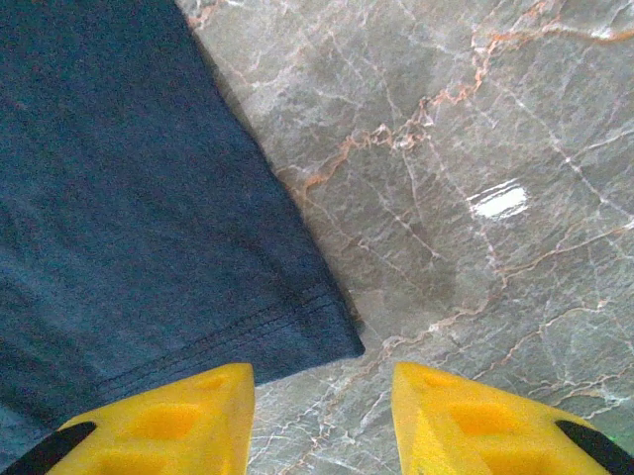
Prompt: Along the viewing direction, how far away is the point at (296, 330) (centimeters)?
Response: 11.4 centimeters.

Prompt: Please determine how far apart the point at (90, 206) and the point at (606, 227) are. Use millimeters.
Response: 136 millimeters.

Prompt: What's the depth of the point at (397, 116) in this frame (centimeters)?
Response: 9.1 centimeters.

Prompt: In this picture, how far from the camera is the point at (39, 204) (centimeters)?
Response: 11.0 centimeters.

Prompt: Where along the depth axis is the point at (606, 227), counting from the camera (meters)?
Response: 0.095 meters.

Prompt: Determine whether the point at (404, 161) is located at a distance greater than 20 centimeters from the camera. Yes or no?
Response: No.

